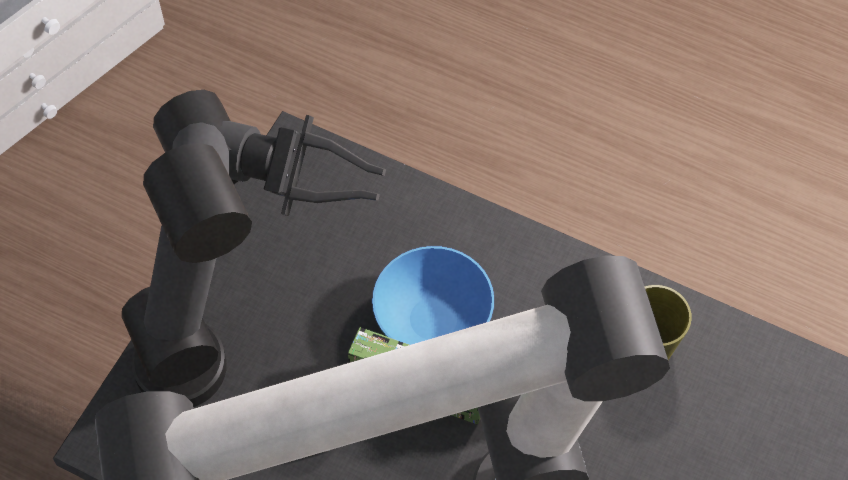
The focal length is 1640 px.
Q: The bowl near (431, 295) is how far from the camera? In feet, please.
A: I'd estimate 7.5 ft.
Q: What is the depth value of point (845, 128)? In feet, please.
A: Approximately 10.4 ft.
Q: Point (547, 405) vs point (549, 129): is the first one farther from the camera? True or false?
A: False
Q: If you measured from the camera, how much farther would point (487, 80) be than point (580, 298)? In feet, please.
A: Roughly 5.0 ft farther from the camera.
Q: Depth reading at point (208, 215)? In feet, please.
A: That's 6.1 ft.
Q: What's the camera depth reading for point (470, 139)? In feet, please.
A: It's 10.4 ft away.
